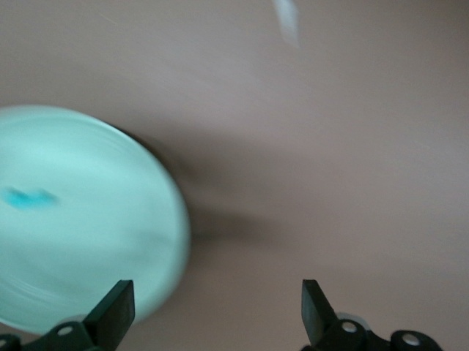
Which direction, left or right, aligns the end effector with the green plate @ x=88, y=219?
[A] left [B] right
[A] left
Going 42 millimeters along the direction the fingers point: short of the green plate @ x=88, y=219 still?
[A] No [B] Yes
[B] Yes
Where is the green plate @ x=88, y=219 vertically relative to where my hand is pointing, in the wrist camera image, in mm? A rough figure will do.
up: 18 millimeters
